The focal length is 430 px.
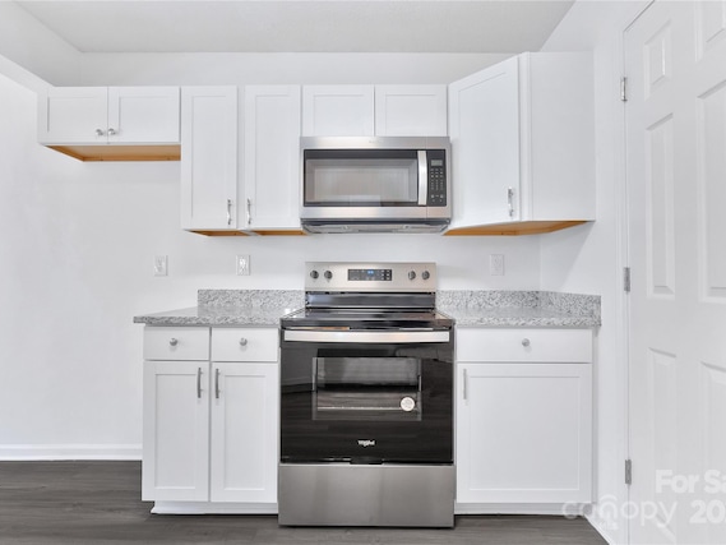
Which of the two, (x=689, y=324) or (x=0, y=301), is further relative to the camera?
(x=0, y=301)

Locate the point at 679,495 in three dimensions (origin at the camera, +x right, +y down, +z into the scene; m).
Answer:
(1.03, 0.73, 1.38)

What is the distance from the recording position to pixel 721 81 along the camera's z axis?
116cm

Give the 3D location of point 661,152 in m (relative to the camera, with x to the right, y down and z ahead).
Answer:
(1.03, -0.41, 1.46)

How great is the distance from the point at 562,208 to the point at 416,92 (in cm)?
97

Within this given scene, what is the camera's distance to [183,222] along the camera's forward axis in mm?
2320

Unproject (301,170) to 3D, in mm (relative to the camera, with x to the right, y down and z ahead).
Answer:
(-311, -522, 2230)

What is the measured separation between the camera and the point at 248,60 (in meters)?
2.70

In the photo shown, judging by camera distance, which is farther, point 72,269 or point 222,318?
point 72,269

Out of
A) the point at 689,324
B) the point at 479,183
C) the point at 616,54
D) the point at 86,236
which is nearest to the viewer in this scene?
the point at 689,324

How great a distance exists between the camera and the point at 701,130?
125 cm

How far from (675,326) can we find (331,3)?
6.84 feet

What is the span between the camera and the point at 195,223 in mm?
2320

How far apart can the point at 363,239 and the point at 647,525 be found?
1.85 m

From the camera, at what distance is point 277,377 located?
1.99m

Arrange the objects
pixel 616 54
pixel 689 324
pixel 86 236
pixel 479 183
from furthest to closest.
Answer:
pixel 86 236
pixel 479 183
pixel 616 54
pixel 689 324

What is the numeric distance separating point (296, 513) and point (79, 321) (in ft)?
5.83

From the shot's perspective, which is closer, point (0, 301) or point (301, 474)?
point (301, 474)

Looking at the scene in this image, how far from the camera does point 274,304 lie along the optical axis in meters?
2.61

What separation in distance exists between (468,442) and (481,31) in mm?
2171

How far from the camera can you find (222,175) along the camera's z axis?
2.31 metres

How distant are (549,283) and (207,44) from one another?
2434mm

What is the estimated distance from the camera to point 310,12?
225 centimetres
